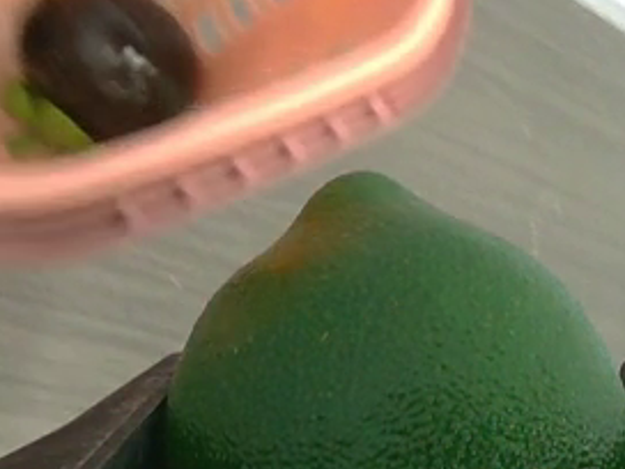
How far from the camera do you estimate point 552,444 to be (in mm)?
98

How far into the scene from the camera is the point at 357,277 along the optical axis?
0.365ft

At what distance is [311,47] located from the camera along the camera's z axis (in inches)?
11.99

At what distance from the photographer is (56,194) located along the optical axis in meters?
0.18

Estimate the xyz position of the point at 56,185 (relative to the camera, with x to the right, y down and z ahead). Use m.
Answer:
(-0.049, -0.009, 0.183)

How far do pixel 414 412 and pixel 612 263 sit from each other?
1.541ft

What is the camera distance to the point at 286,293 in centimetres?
11.4

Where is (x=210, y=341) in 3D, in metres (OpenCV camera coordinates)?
(-0.013, 0.014, 0.118)

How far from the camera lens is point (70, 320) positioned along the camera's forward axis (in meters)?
0.36

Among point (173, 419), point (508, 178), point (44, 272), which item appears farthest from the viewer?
point (508, 178)

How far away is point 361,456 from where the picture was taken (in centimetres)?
9.8

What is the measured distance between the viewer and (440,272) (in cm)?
11.0

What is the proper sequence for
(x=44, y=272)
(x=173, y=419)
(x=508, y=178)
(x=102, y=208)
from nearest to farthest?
1. (x=173, y=419)
2. (x=102, y=208)
3. (x=44, y=272)
4. (x=508, y=178)

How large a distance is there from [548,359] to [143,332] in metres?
0.29

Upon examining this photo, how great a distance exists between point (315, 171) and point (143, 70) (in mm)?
115

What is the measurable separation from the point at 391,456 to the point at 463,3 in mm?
191

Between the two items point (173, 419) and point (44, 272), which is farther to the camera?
point (44, 272)

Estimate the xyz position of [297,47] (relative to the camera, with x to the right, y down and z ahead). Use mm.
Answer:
(-4, -63, 312)

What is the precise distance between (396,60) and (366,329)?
14.5 centimetres

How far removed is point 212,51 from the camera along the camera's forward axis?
358mm
